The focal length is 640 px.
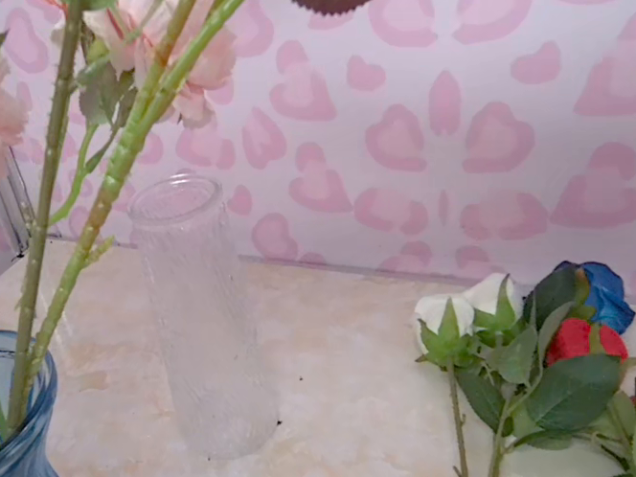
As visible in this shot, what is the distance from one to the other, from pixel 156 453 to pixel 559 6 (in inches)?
18.11

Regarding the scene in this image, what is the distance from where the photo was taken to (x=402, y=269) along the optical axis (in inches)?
28.26

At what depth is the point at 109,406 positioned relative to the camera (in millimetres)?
556

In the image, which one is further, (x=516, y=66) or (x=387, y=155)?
(x=387, y=155)

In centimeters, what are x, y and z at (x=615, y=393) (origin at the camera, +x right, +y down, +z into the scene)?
(19.9, 10.3, 48.2)

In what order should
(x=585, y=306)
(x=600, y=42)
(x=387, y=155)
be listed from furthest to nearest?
(x=387, y=155), (x=600, y=42), (x=585, y=306)

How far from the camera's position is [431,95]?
0.627 meters

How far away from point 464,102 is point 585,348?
8.97 inches

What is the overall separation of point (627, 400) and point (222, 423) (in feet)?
0.920

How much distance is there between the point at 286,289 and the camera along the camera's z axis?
2.258 ft

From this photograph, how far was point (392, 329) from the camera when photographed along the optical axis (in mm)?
611

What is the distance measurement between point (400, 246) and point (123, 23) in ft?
1.682

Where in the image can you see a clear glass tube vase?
[205, 315]

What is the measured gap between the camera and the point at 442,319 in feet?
1.784

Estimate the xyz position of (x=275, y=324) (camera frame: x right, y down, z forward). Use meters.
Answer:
(-0.046, 0.081, 0.637)

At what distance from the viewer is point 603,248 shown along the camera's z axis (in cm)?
63.5

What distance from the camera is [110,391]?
1.877 ft

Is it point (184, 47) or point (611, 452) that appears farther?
point (611, 452)
